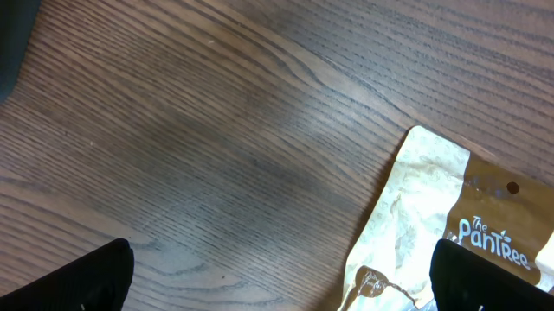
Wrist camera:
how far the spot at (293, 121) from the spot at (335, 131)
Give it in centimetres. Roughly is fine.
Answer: 3 centimetres
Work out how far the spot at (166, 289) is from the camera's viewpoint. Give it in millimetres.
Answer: 208 millimetres
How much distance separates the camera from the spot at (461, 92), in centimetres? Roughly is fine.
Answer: 18 centimetres
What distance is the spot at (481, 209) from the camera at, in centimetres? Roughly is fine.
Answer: 18 centimetres
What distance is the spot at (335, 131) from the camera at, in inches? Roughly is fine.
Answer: 7 inches
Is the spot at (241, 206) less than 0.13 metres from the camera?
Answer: no
